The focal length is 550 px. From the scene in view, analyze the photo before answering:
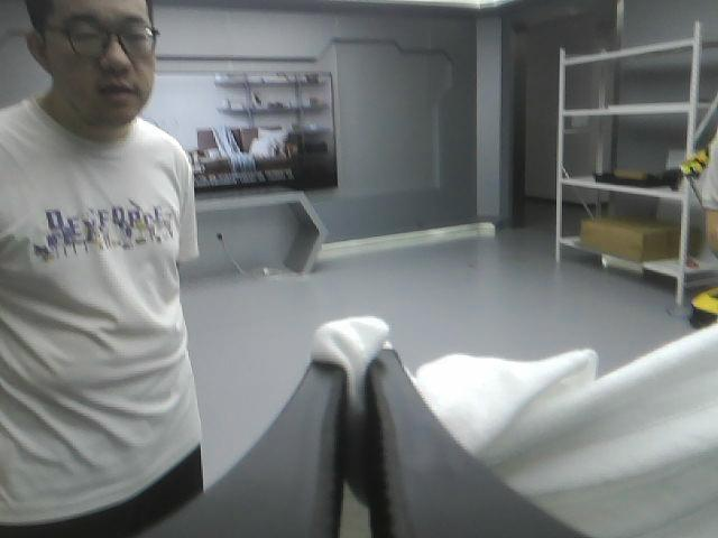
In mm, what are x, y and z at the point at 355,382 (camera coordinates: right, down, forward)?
(0, 27, 105)

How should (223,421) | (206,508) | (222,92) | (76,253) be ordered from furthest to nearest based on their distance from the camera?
(222,92), (223,421), (76,253), (206,508)

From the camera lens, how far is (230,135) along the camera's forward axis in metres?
3.385

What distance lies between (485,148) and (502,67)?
61.2 cm

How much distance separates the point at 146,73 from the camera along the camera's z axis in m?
0.665

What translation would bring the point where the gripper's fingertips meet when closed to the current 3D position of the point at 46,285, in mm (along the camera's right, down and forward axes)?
(-368, 21, 547)

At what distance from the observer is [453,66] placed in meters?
4.204

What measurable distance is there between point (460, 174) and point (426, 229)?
0.524 m

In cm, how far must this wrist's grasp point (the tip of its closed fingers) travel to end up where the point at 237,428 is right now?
206.7

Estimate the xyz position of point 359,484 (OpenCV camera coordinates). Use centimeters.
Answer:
(0.1, 4.6, 10.6)

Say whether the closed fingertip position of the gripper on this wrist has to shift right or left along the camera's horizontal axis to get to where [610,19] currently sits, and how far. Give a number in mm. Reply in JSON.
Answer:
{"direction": "right", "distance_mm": 1782}

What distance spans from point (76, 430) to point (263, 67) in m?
3.056

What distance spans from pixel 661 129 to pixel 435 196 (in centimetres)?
154.9

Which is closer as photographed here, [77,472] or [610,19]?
[77,472]

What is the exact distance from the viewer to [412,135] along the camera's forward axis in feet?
13.491

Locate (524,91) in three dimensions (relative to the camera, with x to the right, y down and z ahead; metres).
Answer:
(1.298, -1.151, 4.267)

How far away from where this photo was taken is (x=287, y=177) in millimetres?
3640

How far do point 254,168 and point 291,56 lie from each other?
76.8 cm

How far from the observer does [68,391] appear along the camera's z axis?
2.342 ft

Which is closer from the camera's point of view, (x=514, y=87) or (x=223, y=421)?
(x=223, y=421)

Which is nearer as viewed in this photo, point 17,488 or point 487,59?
point 17,488

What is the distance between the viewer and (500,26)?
4.169m

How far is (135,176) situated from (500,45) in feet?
13.160

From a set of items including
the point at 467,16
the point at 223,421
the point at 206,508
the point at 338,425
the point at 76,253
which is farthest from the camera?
the point at 467,16

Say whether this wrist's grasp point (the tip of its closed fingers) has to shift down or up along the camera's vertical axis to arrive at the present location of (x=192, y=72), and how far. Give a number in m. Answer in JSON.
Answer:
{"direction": "up", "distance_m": 1.022}

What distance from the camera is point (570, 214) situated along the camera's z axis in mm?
4396

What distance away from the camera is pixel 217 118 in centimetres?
332.9
